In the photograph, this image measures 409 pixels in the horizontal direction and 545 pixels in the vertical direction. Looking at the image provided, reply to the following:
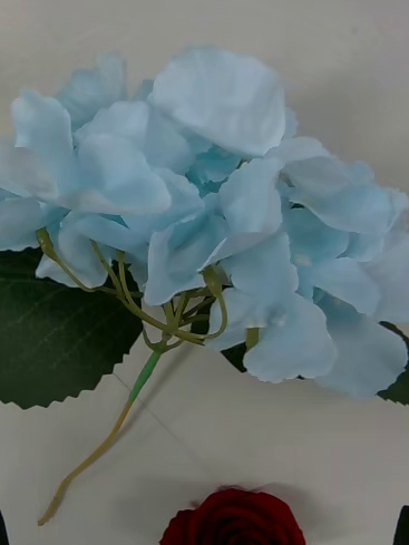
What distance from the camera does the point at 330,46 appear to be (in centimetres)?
17.1

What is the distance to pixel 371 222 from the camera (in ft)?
0.443

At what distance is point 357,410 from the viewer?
0.771 ft

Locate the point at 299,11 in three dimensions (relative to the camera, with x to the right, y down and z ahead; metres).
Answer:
(0.035, -0.095, 0.168)

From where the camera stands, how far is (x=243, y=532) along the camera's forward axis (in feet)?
0.760

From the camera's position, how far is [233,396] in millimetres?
238

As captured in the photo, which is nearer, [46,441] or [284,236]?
[284,236]

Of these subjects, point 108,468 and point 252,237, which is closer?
point 252,237

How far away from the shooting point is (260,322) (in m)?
0.127

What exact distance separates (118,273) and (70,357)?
0.032 m

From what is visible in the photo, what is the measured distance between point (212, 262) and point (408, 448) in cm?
19.9

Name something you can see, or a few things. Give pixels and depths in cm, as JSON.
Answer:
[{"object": "blue flower", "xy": [206, 215], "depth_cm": 12.1}]

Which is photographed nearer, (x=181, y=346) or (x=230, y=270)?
(x=230, y=270)

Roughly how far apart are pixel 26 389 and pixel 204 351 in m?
0.105

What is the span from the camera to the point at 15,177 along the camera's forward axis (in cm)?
10.7

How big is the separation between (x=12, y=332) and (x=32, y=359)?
0.011m

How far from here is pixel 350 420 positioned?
0.781 feet

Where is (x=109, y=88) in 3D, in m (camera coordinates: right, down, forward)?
(-0.025, -0.048, 0.118)
